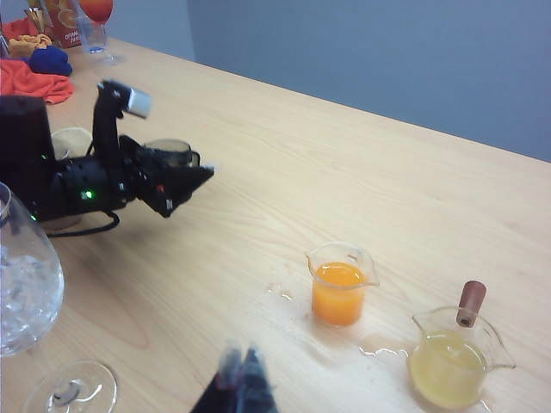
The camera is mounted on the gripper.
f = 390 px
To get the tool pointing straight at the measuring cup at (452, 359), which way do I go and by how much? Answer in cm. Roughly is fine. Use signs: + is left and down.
[-15, 19]
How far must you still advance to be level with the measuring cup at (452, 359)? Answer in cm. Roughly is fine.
15
